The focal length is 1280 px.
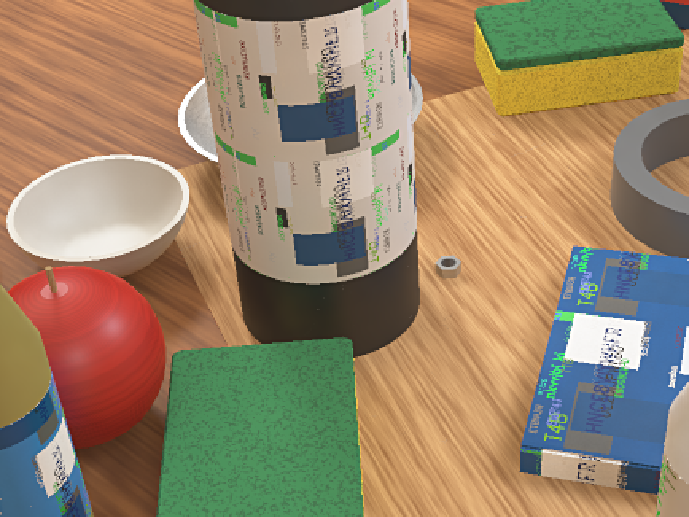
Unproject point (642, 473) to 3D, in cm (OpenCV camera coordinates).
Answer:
(10.3, 7.4, 44.4)

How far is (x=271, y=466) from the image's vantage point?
438 mm

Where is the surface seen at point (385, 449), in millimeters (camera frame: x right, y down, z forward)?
(15, 71, 475)

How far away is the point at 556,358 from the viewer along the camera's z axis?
48.8 cm

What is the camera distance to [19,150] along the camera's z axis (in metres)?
0.665

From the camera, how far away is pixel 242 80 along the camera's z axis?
445 millimetres

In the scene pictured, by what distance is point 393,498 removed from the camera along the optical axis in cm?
45.5

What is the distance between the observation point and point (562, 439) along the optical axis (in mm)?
454

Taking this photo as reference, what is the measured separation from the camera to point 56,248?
22.92 inches

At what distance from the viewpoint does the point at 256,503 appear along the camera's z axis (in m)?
0.425

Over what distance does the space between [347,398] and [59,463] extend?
10.8 cm

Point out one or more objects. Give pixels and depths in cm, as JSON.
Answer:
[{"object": "sponge", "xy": [261, 478], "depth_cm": 43.4}, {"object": "bowl", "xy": [101, 213], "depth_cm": 60.1}]
